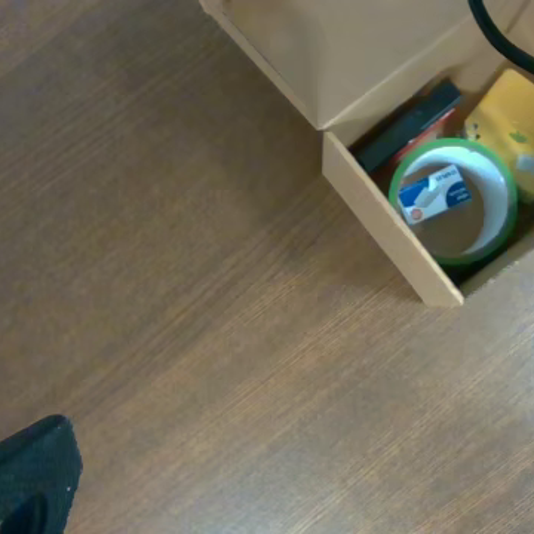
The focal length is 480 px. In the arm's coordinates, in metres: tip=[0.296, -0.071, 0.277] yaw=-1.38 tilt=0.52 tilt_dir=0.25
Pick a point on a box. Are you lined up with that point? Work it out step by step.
Box: at (349, 54)
Spot straight below the gripper: (330, 333)
Error right in the picture ≈ 0.012 m
Error up in the picture ≈ 0.179 m
Picture right, in the arm's axes = (cos(yaw), sin(yaw)) = (cos(-1.38), sin(-1.38)) = (0.190, -0.982)
Picture up, in the arm's axes = (-sin(yaw), cos(yaw)) = (0.982, 0.190)
Move = error right × picture right + error up × picture up = 0.012 × (0.190, -0.982) + 0.179 × (0.982, 0.190) = (0.178, 0.022) m
Target = tip + move = (0.296, -0.071) + (0.178, 0.022) = (0.474, -0.049) m
Distance to move = √(0.178² + 0.022²) = 0.179 m
Lined up (within 0.02 m)? 0.179 ≥ 0.02, so no
